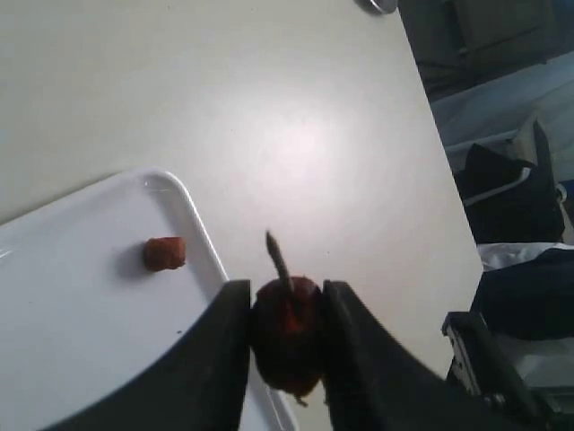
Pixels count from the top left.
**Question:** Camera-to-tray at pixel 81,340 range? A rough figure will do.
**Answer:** 24 centimetres

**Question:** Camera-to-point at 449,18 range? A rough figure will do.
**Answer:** 357 centimetres

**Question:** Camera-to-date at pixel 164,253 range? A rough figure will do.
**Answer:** 27 centimetres

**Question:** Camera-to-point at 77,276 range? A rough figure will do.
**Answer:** 25 centimetres

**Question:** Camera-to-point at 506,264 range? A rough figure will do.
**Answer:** 126 centimetres

